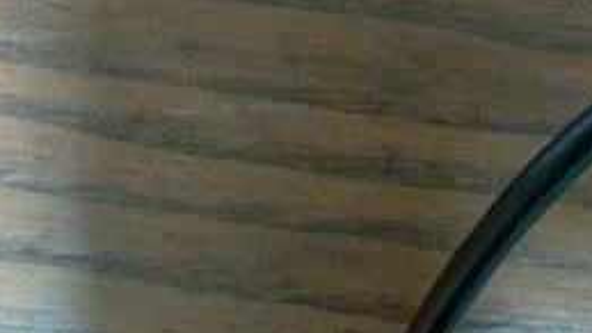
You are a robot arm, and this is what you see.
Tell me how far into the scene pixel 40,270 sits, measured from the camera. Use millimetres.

109 millimetres

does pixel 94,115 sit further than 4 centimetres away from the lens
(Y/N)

Y

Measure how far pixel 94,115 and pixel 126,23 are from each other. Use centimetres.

1.3 centimetres

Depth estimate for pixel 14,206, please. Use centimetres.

10.9 centimetres

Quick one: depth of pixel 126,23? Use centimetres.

10.5 centimetres

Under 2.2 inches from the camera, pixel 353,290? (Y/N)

N

